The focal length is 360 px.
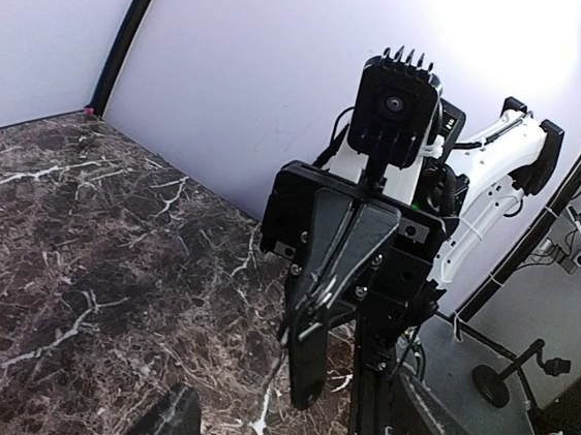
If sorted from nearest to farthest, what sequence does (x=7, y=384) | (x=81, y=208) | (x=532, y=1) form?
(x=7, y=384)
(x=81, y=208)
(x=532, y=1)

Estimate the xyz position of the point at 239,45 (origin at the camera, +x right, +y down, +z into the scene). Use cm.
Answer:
(-10.5, -35.1, 66.4)

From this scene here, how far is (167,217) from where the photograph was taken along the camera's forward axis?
549mm

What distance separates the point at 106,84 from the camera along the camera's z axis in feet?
2.358

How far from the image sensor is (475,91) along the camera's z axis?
60.5 centimetres

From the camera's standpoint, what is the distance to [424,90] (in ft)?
0.447

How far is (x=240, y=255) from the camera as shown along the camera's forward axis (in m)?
0.574

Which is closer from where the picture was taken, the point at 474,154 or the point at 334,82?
the point at 474,154

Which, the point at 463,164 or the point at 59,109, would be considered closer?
the point at 463,164

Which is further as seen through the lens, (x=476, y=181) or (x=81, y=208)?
(x=81, y=208)

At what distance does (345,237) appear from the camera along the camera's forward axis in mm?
158

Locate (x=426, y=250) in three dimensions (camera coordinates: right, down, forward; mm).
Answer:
(76, 19, 189)

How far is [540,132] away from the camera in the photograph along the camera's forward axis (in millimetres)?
361

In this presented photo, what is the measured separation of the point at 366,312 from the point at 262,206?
0.591 metres

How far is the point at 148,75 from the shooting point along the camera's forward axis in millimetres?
722

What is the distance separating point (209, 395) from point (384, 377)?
0.283 metres

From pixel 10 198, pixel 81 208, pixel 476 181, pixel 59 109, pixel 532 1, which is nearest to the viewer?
pixel 476 181

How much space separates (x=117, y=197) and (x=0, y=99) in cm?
30.1

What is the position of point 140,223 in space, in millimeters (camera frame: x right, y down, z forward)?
(-224, 10, 498)

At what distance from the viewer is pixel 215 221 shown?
24.40 inches

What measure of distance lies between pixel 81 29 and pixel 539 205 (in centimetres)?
103.4

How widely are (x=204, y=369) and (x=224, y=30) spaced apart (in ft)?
2.069

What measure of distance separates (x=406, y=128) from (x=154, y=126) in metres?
0.731
